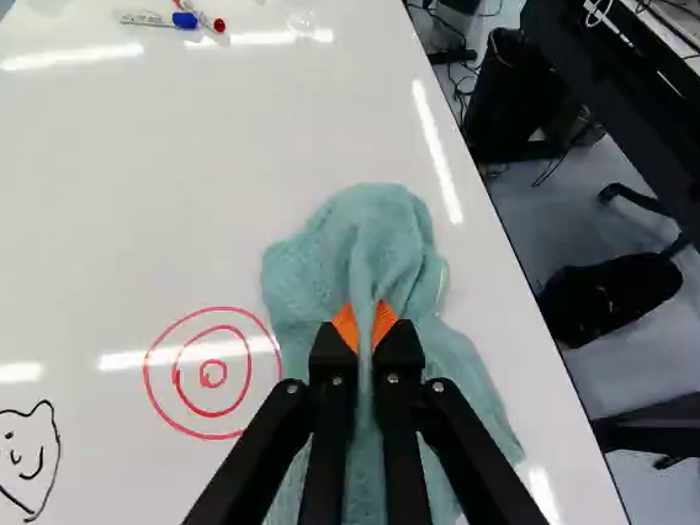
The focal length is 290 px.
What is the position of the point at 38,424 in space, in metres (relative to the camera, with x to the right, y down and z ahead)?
(-0.209, 0.109, 0.199)

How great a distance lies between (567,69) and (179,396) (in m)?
0.896

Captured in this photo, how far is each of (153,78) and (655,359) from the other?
1.531 m

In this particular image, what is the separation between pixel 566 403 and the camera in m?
0.200

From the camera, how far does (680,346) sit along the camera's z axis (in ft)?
3.197

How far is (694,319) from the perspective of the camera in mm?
1015

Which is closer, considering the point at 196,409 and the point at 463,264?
the point at 196,409

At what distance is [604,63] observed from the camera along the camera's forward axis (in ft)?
1.711

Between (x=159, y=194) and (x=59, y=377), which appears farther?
(x=159, y=194)

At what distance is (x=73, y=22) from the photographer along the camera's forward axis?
41.2cm

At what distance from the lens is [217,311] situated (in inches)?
9.13

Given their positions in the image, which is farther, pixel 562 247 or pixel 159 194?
pixel 562 247

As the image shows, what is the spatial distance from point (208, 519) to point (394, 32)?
51.0cm

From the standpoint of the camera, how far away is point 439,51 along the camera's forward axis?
1.664 metres

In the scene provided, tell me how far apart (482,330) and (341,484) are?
169 millimetres

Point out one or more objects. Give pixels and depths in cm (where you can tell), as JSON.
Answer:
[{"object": "loose markers", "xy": [197, 12], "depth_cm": 39.6}, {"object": "red rings", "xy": [212, 374]}, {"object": "green towel", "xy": [364, 232], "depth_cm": 19.8}]

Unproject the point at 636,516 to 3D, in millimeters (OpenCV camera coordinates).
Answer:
(817, 728, 768)

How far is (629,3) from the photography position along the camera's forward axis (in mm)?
439
